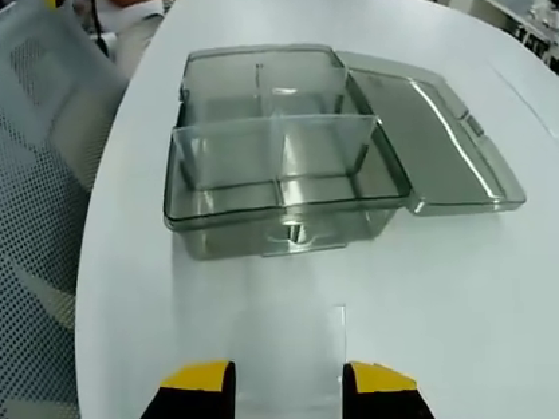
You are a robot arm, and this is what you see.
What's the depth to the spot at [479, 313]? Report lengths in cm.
Around 13.7 cm

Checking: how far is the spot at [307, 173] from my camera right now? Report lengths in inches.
Around 7.4 in

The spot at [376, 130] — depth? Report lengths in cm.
Around 15.7 cm

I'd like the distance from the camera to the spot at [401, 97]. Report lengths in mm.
Around 208 mm

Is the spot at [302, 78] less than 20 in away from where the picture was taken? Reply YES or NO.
YES

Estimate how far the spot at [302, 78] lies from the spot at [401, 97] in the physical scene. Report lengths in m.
Around 0.086 m

